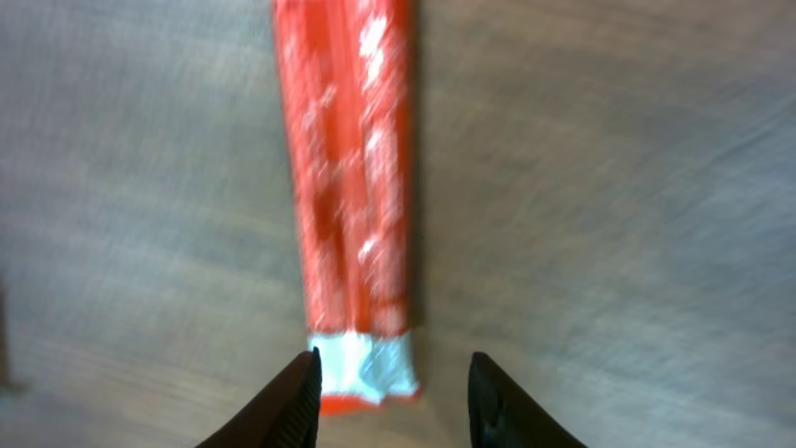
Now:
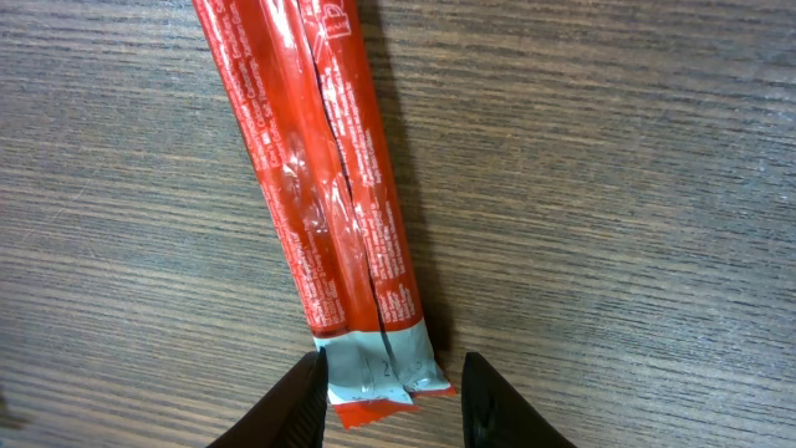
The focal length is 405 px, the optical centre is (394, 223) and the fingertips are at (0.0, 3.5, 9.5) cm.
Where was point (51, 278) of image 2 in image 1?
[65, 254]
